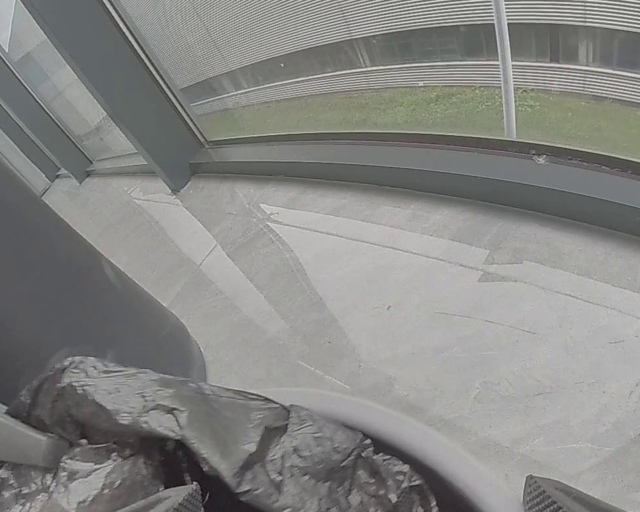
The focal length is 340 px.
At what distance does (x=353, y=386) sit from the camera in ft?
1.22

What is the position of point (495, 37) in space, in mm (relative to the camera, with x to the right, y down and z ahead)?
(215, -290, 377)

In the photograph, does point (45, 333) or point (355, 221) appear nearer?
point (45, 333)

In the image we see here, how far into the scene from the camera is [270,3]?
0.53 metres

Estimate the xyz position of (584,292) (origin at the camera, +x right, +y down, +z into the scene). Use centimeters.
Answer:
(30.1, 3.2, 32.4)

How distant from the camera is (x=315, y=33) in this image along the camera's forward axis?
21.13 inches

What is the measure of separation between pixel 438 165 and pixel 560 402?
0.37 meters

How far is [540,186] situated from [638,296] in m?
0.18

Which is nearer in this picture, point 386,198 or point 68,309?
point 68,309

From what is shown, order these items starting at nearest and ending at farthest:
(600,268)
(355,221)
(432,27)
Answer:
(600,268)
(432,27)
(355,221)

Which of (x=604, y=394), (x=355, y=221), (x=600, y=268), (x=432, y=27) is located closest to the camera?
(x=604, y=394)

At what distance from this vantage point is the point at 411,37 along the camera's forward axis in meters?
0.45

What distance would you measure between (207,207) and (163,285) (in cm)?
22.8

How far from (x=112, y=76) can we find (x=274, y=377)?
846 millimetres

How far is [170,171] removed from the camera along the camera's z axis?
954 mm

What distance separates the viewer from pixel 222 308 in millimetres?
555

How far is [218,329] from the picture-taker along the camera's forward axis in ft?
1.73

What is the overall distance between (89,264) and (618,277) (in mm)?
607

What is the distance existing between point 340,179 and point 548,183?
36.5 cm

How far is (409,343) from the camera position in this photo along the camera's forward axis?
37.7cm

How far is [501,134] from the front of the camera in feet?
1.54

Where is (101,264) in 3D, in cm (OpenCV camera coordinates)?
(-25.8, 0.3, 37.2)
